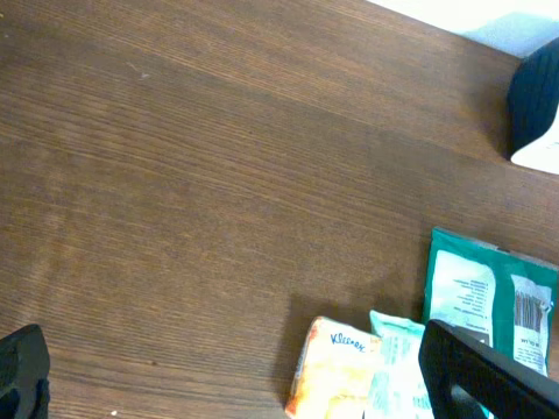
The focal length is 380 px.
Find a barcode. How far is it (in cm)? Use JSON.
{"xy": [529, 306], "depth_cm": 34.4}
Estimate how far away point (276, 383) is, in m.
0.29
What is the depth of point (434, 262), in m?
0.34
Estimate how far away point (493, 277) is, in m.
0.35
